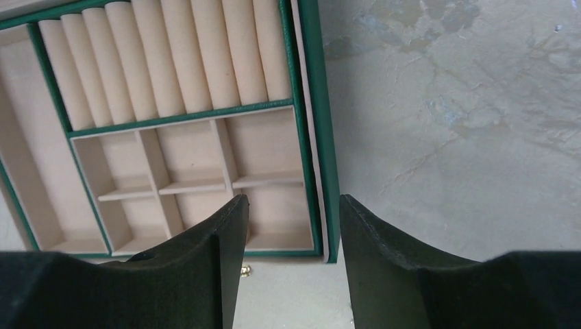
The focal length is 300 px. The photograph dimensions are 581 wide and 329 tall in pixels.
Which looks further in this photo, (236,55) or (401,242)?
(236,55)

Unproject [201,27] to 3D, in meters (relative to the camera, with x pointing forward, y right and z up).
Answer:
(0.150, -0.048, 0.072)

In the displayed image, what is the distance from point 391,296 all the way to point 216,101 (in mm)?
129

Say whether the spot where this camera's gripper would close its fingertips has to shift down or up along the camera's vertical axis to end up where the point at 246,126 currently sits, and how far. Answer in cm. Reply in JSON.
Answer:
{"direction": "up", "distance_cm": 4.0}

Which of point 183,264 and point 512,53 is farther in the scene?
point 512,53

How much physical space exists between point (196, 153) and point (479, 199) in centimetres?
18.9

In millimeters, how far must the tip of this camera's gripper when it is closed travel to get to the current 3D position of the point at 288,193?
29

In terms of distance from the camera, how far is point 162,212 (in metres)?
0.193

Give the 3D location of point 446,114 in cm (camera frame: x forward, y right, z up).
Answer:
(18.9, 9.6, 3.5)

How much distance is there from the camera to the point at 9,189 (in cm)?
20.7

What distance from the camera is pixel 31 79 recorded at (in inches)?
7.71

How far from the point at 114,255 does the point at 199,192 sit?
0.078m

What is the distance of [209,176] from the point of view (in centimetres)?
18.6

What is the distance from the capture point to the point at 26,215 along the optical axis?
0.696 ft

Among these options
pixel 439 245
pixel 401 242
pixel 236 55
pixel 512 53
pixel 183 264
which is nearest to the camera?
pixel 183 264

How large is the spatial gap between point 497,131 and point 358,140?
0.086 m

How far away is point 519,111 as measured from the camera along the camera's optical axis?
0.181 metres

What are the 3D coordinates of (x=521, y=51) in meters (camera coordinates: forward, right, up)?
(0.172, 0.132, 0.069)

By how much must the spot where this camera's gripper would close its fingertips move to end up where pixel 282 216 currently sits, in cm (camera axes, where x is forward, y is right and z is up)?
(3.5, -0.7, -1.4)

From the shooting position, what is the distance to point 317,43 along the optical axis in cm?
15.7

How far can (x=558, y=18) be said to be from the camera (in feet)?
0.538

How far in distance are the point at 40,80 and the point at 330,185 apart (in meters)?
0.202

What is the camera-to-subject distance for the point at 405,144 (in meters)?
0.200

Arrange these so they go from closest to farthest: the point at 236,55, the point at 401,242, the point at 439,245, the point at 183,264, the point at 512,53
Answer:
1. the point at 183,264
2. the point at 401,242
3. the point at 236,55
4. the point at 512,53
5. the point at 439,245

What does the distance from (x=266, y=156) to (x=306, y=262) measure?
6.7cm

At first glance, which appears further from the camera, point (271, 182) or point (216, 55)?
point (271, 182)

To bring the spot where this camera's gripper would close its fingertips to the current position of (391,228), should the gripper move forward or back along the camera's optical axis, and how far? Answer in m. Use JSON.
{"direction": "back", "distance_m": 0.051}
